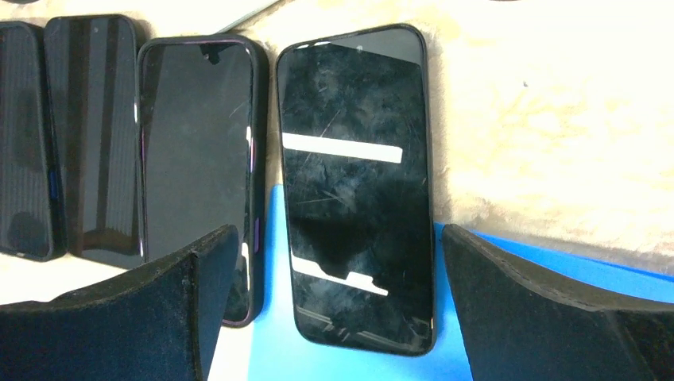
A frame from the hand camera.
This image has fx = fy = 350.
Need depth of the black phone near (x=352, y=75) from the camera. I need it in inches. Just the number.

5.9

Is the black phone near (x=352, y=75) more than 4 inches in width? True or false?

False

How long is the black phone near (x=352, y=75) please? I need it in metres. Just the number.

0.145

